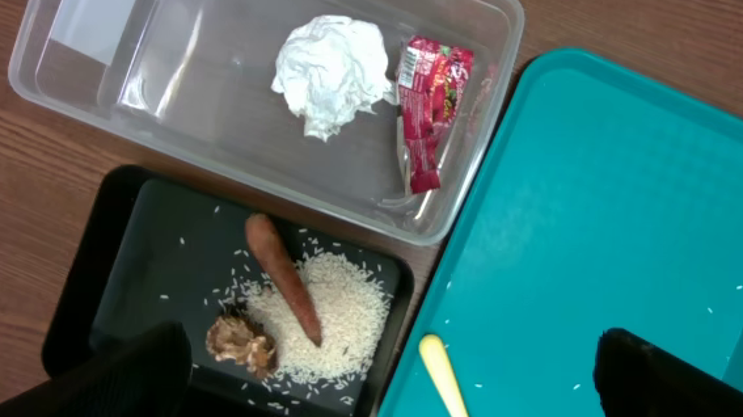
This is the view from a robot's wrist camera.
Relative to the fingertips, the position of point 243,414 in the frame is lower.
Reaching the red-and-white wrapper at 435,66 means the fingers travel 3.5 centimeters to the right, 1.0 centimeters up and 30.5 centimeters forward.
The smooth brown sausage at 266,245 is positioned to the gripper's left.
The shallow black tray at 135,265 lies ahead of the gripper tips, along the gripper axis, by 24.3 centimeters.
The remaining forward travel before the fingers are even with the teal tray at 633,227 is 27.2 centimeters.
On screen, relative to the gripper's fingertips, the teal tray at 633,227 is higher.
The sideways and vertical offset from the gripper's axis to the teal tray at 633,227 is 22.3 centimeters to the right and 13.0 centimeters down.
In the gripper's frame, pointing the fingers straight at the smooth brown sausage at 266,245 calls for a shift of 10.8 centimeters to the left and 12.5 centimeters down.
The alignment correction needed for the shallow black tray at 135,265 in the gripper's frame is 23.4 centimeters to the left and 15.3 centimeters down.
